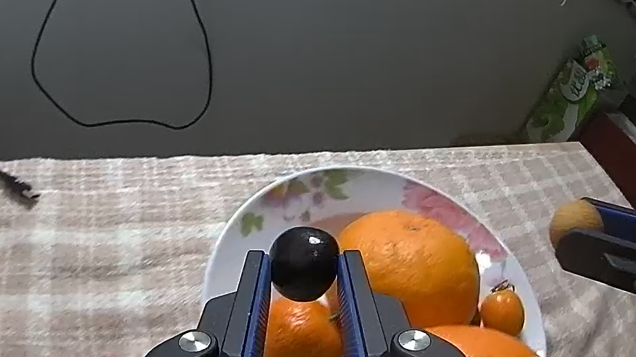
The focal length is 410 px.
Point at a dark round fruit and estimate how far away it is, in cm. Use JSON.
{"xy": [304, 262], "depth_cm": 12.0}
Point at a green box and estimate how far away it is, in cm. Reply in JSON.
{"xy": [572, 88], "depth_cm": 77.2}
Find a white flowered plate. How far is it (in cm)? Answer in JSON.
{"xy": [292, 200], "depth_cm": 21.6}
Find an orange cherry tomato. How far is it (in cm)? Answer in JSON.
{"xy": [502, 309], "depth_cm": 18.3}
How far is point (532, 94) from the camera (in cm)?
83.1
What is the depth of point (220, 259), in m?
0.174
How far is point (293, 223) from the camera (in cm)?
21.3
